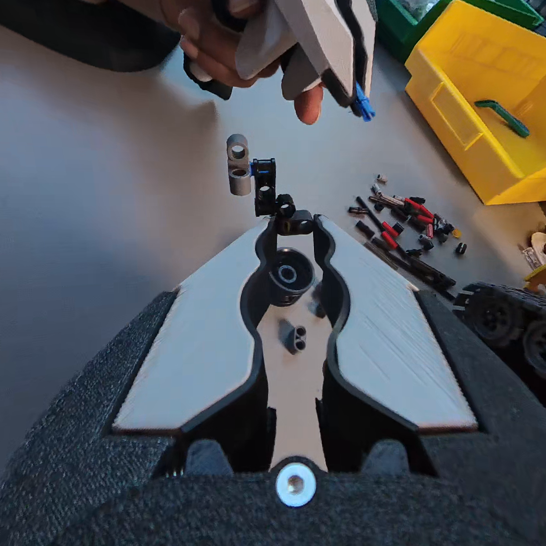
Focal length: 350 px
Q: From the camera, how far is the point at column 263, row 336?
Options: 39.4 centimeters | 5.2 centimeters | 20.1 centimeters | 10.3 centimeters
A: 20.1 centimeters
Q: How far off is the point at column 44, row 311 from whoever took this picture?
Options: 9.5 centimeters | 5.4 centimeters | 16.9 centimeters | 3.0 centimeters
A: 16.9 centimeters
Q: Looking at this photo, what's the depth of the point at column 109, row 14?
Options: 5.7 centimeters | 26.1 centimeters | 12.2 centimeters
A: 26.1 centimeters
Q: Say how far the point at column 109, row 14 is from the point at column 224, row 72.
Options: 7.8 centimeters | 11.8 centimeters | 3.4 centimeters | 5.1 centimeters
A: 11.8 centimeters
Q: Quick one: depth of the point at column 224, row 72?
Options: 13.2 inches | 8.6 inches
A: 8.6 inches
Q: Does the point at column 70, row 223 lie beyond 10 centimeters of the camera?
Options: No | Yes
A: Yes
